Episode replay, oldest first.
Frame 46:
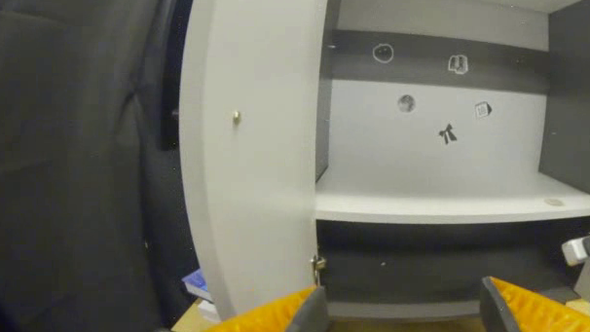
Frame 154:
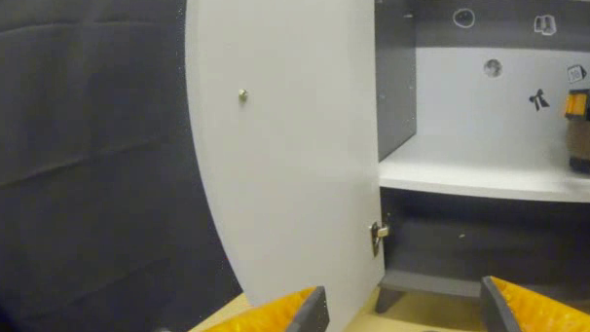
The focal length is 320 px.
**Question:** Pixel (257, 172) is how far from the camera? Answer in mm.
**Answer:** 236 millimeters.

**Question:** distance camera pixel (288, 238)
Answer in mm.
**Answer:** 275 millimeters.

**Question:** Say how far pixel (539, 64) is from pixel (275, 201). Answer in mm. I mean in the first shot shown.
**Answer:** 613 millimeters.

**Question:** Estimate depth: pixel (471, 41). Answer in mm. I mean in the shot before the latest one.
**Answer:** 494 millimeters.

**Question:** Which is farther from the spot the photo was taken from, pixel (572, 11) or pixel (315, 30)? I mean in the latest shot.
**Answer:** Pixel (572, 11).

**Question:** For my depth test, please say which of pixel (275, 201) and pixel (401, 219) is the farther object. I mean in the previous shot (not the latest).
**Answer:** Pixel (401, 219).

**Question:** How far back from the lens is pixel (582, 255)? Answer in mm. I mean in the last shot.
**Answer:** 337 millimeters.

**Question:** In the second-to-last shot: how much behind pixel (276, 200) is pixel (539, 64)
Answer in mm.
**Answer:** 200 millimeters.

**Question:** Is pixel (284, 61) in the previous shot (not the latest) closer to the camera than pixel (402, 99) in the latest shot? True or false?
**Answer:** True.

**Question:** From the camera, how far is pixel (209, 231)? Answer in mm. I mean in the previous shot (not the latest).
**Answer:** 157 millimeters.

